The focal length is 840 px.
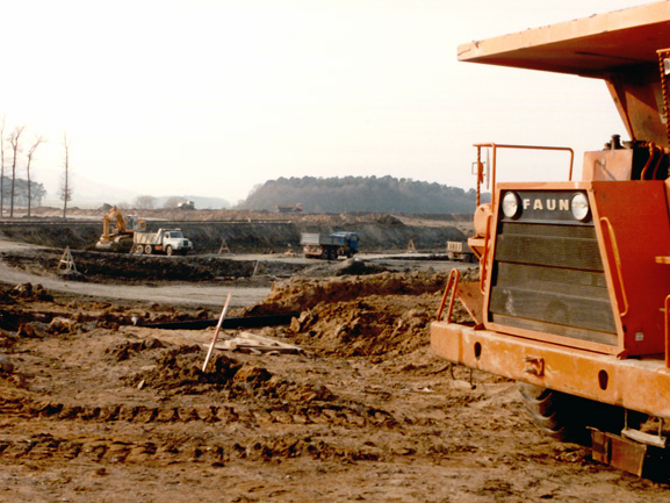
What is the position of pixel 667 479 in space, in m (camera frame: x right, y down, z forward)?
(2.82, 1.94, 7.16)

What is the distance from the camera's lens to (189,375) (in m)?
10.8

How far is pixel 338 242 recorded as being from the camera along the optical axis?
50.4 meters

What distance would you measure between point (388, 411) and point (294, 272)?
3184cm

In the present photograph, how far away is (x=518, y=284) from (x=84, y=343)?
8631 mm

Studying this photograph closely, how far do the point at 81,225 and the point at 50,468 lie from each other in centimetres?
5547

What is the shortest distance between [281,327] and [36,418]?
9.02m

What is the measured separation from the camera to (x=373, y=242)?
239 feet

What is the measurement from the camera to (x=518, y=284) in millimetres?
7164

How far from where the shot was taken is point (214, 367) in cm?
1101

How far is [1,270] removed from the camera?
3433 cm

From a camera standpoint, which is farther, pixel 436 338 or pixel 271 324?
pixel 271 324

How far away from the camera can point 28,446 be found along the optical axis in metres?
7.55

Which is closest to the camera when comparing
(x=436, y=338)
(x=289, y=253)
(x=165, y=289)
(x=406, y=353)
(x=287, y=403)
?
(x=436, y=338)

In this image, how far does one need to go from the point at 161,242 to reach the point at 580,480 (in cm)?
4233

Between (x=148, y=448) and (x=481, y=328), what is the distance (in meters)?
3.26

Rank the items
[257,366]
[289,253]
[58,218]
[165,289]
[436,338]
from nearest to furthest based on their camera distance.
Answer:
1. [436,338]
2. [257,366]
3. [165,289]
4. [289,253]
5. [58,218]

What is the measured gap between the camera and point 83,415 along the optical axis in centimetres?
906

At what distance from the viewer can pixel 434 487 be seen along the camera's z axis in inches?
263

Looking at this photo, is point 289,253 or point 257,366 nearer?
point 257,366

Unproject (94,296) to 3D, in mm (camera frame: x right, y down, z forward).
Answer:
(-7792, 1469, 27017)

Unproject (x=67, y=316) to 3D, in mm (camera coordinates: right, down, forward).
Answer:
(-6042, 1471, 18832)
